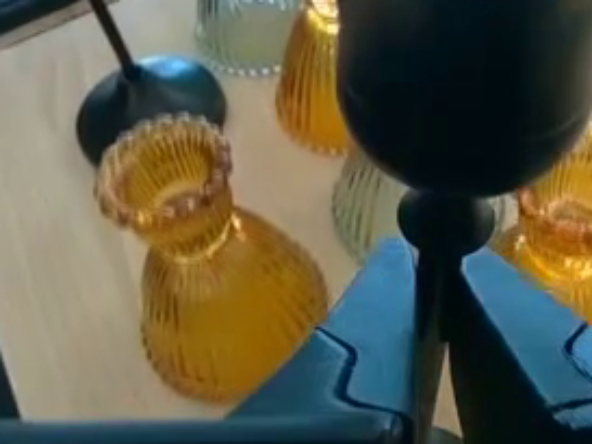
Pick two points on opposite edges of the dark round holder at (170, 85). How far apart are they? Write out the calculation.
True span ≈ 6.6 cm
Edge pixels: (77, 124), (218, 80)
Span in the image = √((218 − 77)² + (124 − 80)²) = 148 px
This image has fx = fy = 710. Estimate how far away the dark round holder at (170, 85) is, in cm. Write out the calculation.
Depth = focal length × true span ÷ span in the image = 710 × 6.6 ÷ 148 = 31.7 cm
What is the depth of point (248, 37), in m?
0.335
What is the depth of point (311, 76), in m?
0.301
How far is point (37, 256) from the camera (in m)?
0.286
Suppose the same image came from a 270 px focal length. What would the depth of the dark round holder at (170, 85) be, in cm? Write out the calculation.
Depth = focal length × true span ÷ span in the image = 270 × 6.6 ÷ 148 = 12.0 cm
